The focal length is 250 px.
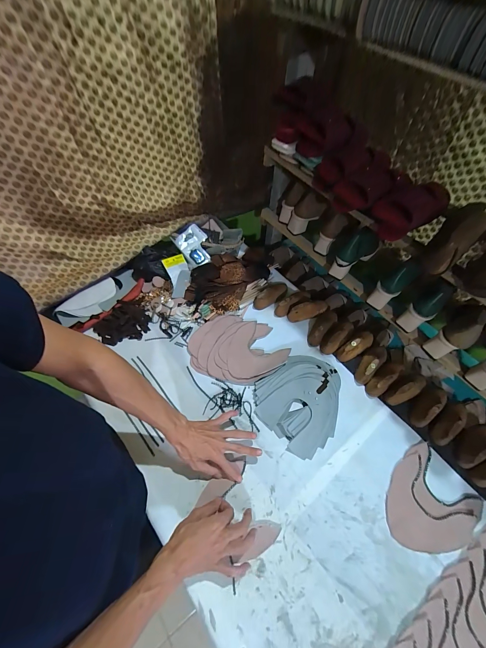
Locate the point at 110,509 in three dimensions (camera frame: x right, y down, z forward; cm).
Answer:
(-18.4, 25.8, 35.0)

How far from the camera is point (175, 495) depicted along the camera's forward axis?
20.78 inches

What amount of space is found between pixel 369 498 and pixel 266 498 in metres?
0.223

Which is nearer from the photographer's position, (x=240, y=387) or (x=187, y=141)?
(x=240, y=387)

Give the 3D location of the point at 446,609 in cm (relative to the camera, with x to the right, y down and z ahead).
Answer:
(36.5, 51.3, 45.2)

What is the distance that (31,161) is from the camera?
602 millimetres

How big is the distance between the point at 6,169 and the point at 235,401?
77.3cm

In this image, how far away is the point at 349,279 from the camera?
74.4cm

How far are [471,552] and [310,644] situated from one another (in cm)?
35.7

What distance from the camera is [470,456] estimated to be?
56.7 centimetres

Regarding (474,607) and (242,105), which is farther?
(242,105)

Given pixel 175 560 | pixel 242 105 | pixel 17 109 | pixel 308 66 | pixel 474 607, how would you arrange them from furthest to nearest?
pixel 242 105 → pixel 308 66 → pixel 17 109 → pixel 474 607 → pixel 175 560

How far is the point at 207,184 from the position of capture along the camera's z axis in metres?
0.898

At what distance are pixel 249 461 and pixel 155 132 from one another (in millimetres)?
912

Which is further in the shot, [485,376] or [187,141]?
[187,141]

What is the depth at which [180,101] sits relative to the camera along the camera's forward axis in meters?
0.695

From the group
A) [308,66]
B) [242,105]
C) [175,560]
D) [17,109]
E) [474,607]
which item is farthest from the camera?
[242,105]

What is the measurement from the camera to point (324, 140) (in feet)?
1.993

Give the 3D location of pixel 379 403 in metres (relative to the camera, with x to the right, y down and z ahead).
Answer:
(0.357, 0.207, 0.659)

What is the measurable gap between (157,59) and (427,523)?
3.984 feet

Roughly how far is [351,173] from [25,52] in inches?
28.05

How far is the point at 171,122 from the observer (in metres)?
0.716

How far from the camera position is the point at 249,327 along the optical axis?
2.503ft
